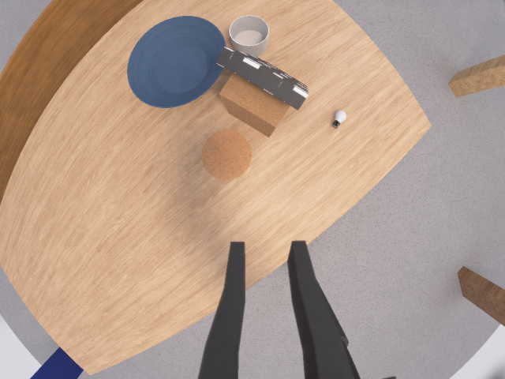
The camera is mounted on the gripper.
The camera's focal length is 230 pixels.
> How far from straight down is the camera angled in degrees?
7°
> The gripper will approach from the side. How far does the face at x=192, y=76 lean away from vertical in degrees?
90°
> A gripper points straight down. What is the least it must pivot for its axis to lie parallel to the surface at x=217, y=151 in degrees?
90°
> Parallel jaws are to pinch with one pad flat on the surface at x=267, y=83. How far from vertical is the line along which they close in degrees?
26°
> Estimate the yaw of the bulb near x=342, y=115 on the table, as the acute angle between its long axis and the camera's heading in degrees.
32°
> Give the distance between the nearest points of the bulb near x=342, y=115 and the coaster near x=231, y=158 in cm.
17.5cm
